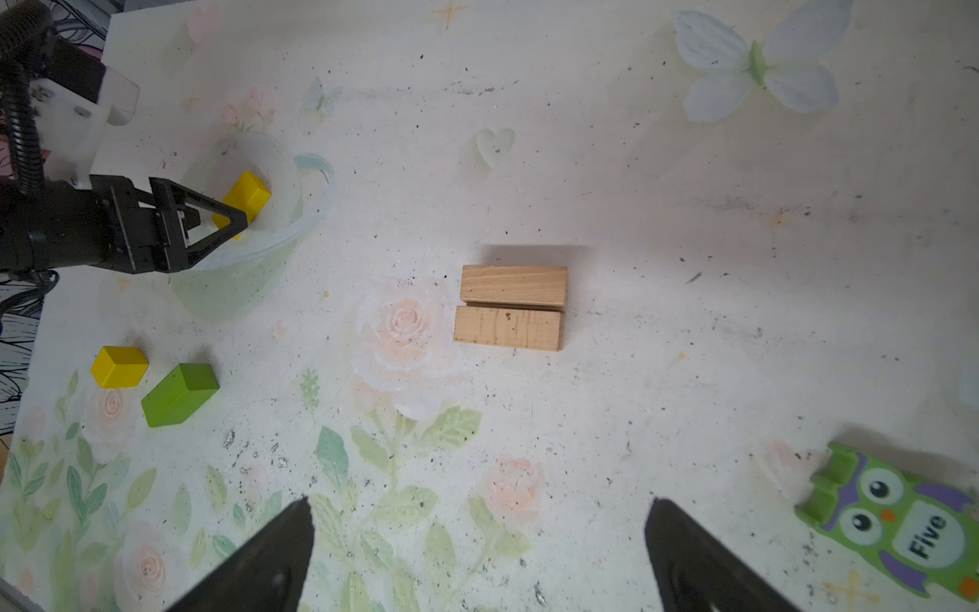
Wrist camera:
Prompt: Determine whether the tan plank near (x=514, y=328) or the lime green block near (x=188, y=385) is closer to the camera. Use a full sentence.
Response: In the comparison between the tan plank near (x=514, y=328) and the lime green block near (x=188, y=385), the closer to the camera is the tan plank.

Prompt: how long the tan plank near (x=514, y=328) is (inches)? Use a full sentence.
Response: Measured along its longest side, the tan plank near (x=514, y=328) is about 3.0 inches.

